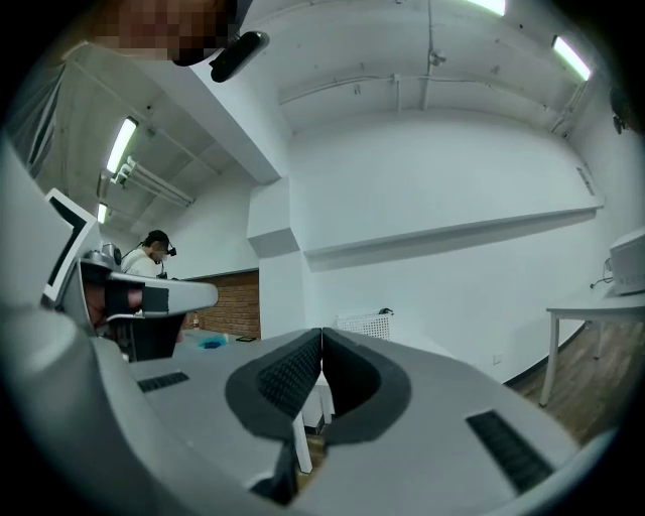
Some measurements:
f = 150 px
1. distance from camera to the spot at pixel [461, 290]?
About 2.9 feet
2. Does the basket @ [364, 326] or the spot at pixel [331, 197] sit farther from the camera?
The spot at pixel [331, 197]
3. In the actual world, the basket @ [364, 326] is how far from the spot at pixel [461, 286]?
About 2.7 feet
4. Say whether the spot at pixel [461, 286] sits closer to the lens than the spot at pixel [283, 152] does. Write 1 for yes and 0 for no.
1
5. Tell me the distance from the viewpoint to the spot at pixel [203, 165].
About 5.8 feet
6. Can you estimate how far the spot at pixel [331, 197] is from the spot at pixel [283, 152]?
About 2.3 feet
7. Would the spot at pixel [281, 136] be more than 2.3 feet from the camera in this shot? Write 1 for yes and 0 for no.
1
